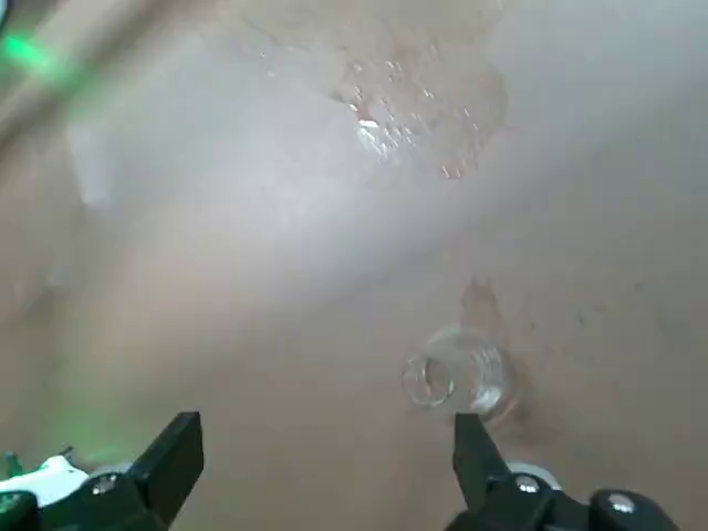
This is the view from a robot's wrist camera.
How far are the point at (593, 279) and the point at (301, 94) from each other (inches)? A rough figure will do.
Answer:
16
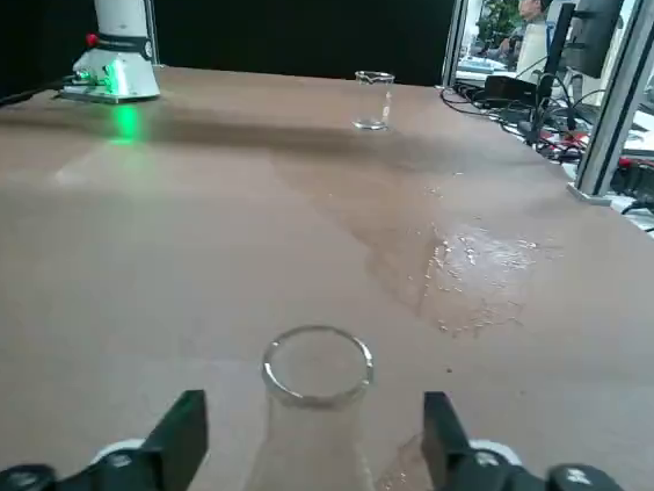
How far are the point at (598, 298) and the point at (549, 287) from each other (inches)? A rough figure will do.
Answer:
2
